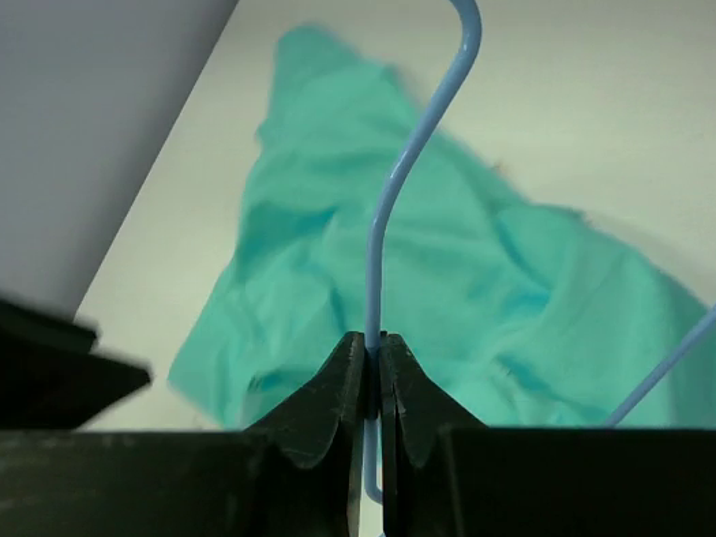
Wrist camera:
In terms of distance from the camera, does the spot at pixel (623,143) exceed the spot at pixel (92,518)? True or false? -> True
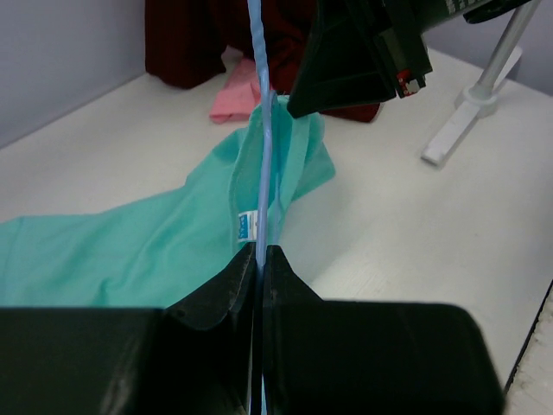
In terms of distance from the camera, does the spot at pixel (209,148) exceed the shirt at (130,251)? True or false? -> True
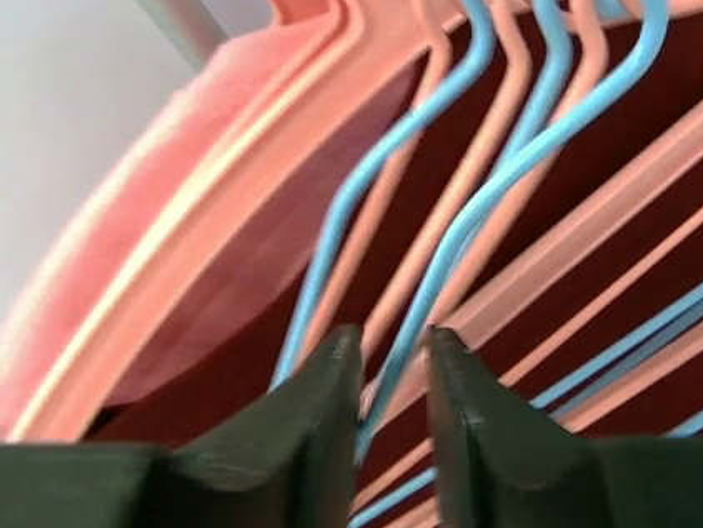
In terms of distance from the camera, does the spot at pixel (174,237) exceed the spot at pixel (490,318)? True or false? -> False
